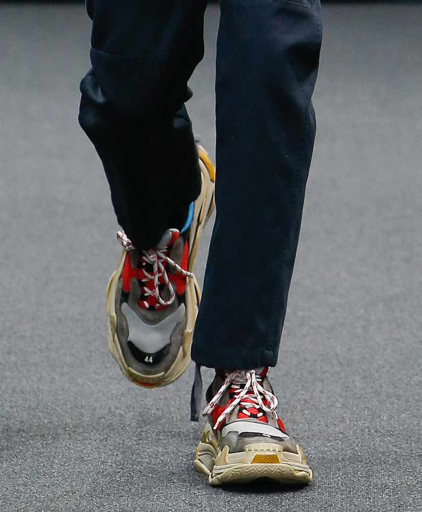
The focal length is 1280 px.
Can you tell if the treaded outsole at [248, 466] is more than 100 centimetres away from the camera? yes
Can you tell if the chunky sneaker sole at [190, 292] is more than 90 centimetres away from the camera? yes
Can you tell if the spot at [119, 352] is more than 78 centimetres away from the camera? yes
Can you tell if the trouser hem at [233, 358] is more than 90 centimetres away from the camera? yes
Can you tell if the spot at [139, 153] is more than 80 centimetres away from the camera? yes
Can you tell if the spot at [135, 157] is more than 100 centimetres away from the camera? yes
